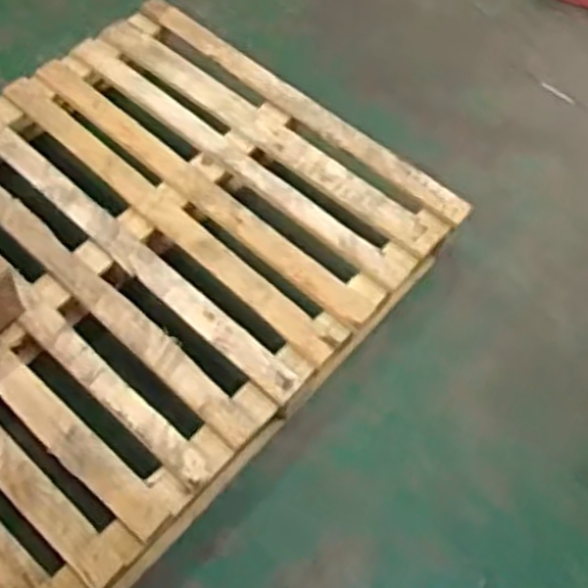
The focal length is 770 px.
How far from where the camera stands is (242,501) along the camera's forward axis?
56.98 inches

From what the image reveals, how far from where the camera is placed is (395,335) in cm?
164.9

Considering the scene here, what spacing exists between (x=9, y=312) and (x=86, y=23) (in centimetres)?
96.6

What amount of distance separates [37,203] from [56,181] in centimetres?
6.3

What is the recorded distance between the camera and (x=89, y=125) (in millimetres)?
1684

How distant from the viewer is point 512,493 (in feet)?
4.847

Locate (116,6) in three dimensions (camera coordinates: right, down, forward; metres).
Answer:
(-0.477, -0.772, 2.001)

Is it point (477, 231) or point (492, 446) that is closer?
point (492, 446)

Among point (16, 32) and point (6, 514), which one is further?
point (16, 32)

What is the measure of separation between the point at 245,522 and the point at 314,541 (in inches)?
5.15

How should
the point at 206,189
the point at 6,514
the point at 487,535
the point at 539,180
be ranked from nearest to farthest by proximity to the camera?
the point at 6,514, the point at 487,535, the point at 206,189, the point at 539,180

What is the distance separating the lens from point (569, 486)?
4.842 feet

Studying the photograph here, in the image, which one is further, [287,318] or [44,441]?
[287,318]

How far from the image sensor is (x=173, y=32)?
1816mm

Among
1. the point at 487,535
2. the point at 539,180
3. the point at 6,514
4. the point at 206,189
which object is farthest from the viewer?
the point at 539,180

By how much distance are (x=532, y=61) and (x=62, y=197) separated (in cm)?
130.2

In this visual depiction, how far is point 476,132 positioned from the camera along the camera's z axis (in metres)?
1.893

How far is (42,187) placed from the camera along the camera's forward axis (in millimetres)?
1599

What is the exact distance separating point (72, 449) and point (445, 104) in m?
1.239

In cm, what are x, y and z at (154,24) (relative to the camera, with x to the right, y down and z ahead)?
(-34.1, -65.7, 183.0)

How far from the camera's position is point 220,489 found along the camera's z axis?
4.727 feet

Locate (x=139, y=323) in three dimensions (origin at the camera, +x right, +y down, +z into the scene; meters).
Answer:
(-0.293, 0.057, 1.448)

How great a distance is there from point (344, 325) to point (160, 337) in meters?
0.354
